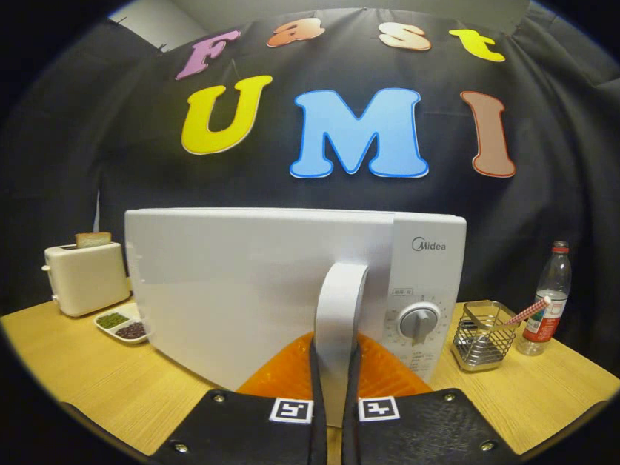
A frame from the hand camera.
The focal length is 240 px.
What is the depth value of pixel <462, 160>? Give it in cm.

49.0 cm.

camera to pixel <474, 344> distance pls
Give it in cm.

24.1 cm.

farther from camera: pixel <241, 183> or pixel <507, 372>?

Pixel <241, 183>.

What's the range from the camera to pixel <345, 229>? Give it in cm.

13.1 cm.

